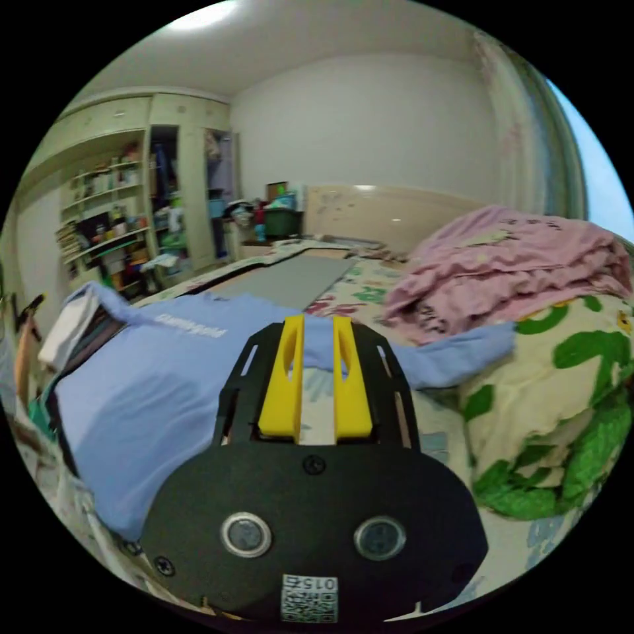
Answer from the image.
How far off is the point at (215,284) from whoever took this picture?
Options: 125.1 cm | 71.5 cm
125.1 cm

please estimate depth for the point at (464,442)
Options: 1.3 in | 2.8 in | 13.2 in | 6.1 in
13.2 in

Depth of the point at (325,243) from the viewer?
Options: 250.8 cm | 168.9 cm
250.8 cm

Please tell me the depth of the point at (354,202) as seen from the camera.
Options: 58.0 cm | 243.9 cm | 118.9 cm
243.9 cm

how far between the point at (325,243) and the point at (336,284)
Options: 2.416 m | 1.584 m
1.584 m

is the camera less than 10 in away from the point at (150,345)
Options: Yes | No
No

